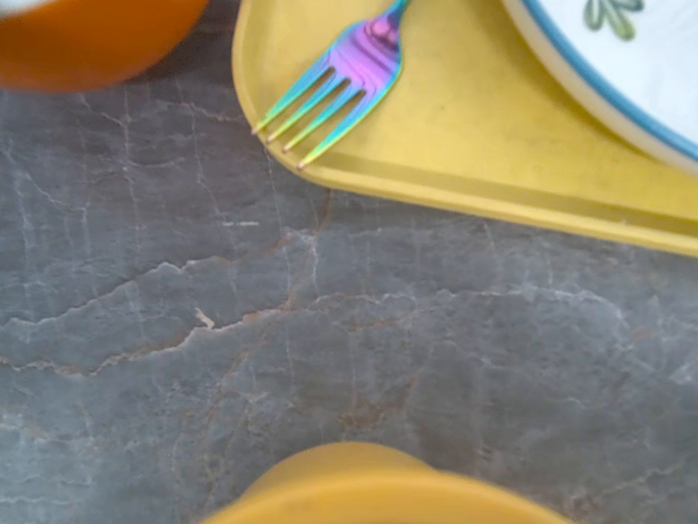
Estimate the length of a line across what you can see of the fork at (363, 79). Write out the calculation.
Actual span ≈ 2.3 cm
Opposite edges: (329, 47), (382, 98)
Span in pixels = sqrt((382 - 329)^2 + (98 - 47)^2) = 74 px
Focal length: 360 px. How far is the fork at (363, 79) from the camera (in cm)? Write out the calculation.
Distance = focal length * actual span / span in pixels = 360 * 2.3 / 74 = 11.2 cm
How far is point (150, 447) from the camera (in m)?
0.108
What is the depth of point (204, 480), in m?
0.107
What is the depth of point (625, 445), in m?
0.110
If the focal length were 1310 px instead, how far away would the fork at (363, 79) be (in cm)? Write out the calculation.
Distance = focal length * actual span / span in pixels = 1310 * 2.3 / 74 = 40.7 cm
